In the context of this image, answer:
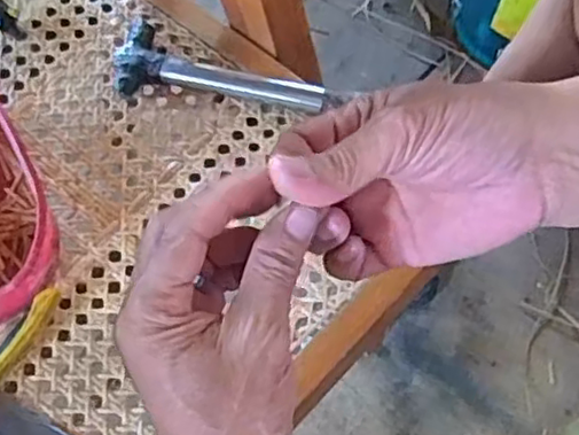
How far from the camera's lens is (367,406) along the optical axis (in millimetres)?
883

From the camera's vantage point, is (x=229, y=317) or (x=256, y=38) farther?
(x=256, y=38)

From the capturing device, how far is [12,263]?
1.497 ft

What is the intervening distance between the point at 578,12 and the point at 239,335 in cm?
45.5

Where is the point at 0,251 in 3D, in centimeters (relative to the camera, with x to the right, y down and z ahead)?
(-18.9, 2.3, 45.9)

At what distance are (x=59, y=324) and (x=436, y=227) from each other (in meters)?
0.249

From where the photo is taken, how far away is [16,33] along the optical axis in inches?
21.43

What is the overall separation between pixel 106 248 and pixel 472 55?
0.807 meters

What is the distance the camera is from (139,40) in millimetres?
524

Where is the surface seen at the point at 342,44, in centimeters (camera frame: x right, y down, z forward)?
(7.8, -26.3, 114.3)

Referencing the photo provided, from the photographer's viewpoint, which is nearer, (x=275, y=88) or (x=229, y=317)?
(x=229, y=317)

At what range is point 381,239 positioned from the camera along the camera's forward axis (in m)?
0.361

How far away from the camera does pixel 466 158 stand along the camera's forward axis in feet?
1.014

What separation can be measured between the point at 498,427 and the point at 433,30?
601 millimetres

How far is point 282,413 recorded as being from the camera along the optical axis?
29.4 cm

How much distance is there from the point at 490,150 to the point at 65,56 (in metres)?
0.354

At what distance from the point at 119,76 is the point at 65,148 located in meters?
0.063

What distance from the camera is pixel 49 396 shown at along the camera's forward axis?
16.86 inches

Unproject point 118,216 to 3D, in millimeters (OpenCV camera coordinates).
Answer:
(-116, 0, 482)

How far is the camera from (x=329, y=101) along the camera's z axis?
507 millimetres
